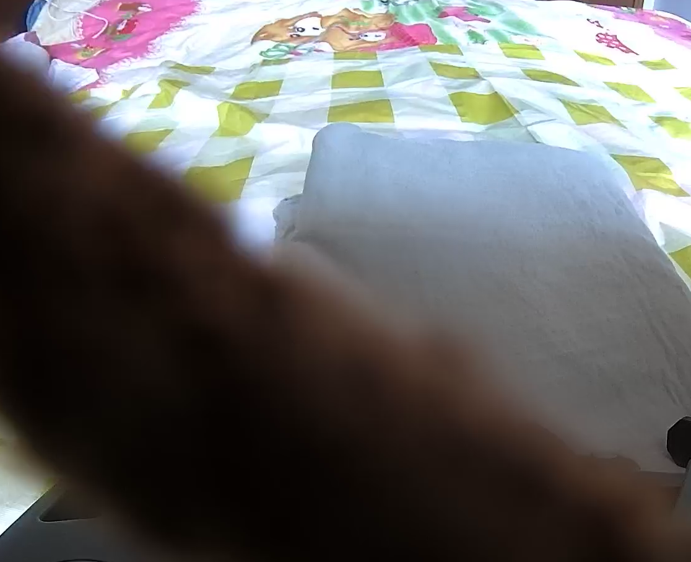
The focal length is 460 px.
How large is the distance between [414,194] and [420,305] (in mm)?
68

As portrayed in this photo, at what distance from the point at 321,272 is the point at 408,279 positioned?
0.118ft

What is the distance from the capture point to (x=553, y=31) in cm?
65.1

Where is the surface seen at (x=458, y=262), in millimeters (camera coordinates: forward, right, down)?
(199, 49, -8)

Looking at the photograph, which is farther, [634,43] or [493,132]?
[634,43]

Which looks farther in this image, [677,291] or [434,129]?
[434,129]

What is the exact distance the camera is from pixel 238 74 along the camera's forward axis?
1.782 ft

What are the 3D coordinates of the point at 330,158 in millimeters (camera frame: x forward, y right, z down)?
(222, -8, -60)

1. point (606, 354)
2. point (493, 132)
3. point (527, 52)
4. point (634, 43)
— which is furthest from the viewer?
point (634, 43)

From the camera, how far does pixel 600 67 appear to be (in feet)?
1.657

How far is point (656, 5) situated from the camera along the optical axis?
2.164 meters

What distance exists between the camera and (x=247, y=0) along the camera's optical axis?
102.2 cm

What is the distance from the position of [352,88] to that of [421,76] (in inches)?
2.96

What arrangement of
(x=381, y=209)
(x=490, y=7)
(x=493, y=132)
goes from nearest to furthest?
(x=381, y=209) < (x=493, y=132) < (x=490, y=7)

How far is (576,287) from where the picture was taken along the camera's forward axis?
19.2cm

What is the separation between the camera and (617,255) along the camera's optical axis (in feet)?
0.668

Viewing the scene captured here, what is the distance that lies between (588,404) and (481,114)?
29.5 centimetres

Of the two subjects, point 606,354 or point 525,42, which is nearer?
point 606,354

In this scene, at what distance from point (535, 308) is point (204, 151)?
0.943ft

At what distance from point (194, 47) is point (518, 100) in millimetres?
616

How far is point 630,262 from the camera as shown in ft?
0.656

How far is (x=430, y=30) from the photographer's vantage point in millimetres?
640

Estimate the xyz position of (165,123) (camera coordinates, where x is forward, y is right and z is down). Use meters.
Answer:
(0.432, -0.188, -0.163)
